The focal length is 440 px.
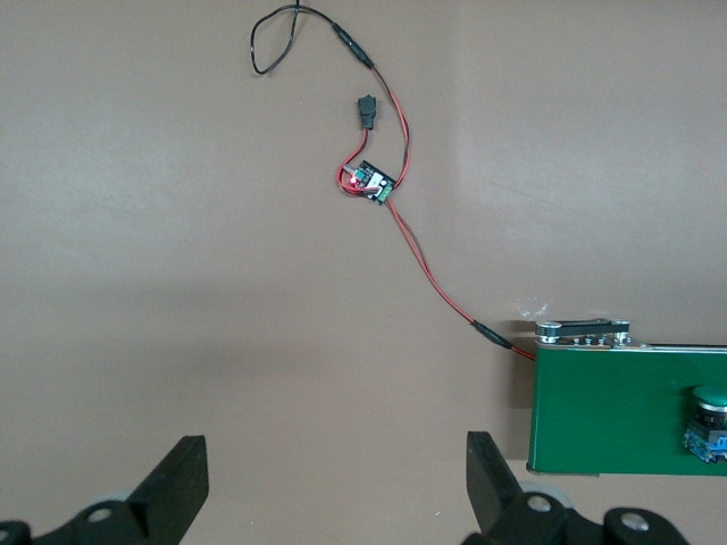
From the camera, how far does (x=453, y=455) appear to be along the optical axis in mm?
587

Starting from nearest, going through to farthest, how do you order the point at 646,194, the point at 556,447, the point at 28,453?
1. the point at 556,447
2. the point at 646,194
3. the point at 28,453

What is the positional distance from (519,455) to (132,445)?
20.44 inches

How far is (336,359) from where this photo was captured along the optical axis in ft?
1.88

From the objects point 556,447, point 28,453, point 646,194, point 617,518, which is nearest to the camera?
point 617,518

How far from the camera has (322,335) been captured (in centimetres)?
56.9

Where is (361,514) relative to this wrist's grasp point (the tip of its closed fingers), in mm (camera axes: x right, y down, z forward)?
(3, 261, 432)

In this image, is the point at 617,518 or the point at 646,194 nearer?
the point at 617,518

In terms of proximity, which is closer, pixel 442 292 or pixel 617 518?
pixel 617 518

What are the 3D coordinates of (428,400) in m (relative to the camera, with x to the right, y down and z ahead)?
(0.081, 0.161, 0.578)

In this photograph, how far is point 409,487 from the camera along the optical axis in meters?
0.59

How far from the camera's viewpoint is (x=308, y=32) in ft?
1.72

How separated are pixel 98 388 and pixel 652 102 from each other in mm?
792

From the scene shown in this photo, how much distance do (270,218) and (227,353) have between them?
184 mm

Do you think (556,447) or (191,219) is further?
(191,219)

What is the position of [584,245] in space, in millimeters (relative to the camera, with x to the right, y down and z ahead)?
(275, -40, 554)

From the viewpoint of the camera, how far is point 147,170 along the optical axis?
1.786 feet

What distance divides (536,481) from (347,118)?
1.759ft

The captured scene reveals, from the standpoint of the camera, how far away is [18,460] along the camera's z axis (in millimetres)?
586

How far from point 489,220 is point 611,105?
8.01 inches

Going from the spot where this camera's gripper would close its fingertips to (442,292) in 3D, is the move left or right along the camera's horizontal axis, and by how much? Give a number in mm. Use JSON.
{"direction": "right", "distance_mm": 106}

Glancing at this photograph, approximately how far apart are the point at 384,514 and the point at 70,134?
2.090 ft

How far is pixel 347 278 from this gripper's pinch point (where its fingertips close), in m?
0.40

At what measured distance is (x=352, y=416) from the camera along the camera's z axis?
1.906ft

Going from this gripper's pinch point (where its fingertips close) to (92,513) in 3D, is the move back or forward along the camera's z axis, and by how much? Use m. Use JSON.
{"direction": "back", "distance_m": 0.062}

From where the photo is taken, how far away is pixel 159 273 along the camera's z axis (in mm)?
559

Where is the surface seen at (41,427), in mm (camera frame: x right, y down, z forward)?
(-434, 200, 581)
